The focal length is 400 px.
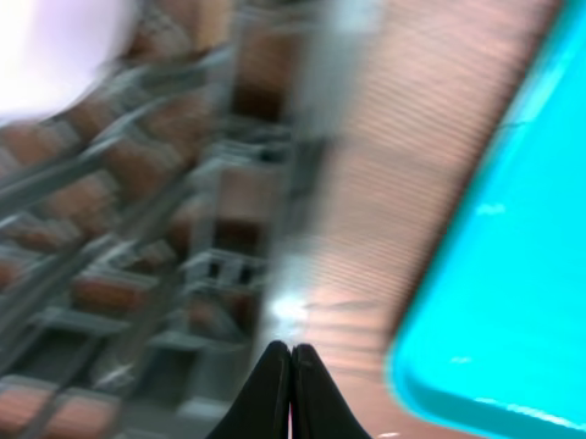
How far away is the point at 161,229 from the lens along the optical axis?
0.22m

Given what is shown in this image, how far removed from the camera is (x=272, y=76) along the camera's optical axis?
0.625 feet

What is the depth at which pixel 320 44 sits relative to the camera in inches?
7.31

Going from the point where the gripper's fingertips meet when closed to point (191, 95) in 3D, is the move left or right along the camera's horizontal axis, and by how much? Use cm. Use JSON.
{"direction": "left", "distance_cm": 4.8}

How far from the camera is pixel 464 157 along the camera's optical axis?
205 millimetres

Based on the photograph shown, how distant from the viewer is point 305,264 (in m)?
0.23

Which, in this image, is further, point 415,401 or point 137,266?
point 415,401

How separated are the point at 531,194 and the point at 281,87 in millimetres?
142

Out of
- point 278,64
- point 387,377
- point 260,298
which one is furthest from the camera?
point 387,377

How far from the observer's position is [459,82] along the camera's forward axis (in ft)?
0.63

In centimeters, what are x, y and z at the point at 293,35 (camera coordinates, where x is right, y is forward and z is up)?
(0.0, 18.4, 8.5)

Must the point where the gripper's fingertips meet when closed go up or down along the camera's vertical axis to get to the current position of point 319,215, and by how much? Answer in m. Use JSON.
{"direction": "up", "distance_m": 0.036}

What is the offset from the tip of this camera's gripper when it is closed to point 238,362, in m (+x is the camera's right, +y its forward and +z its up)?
(-0.029, 0.126, -0.046)

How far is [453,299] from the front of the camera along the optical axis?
0.770 ft

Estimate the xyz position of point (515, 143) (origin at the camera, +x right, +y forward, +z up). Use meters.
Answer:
(0.111, 0.197, 0.038)

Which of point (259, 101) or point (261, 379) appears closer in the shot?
point (261, 379)

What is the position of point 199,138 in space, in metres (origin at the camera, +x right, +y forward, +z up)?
(-0.047, 0.200, 0.041)

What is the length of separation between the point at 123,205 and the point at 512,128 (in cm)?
20.4

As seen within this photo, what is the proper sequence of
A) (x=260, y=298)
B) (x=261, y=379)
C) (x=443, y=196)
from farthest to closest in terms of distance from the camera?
(x=260, y=298) > (x=443, y=196) > (x=261, y=379)

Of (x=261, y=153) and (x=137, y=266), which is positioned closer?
(x=261, y=153)

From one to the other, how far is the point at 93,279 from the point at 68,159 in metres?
0.07

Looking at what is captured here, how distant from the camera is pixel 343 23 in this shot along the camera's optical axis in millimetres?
183

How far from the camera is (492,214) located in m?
0.21

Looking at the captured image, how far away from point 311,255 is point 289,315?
0.146 ft

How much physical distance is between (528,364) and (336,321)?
0.413ft

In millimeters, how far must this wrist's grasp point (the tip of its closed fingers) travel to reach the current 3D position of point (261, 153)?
129

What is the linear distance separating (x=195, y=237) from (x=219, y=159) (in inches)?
1.87
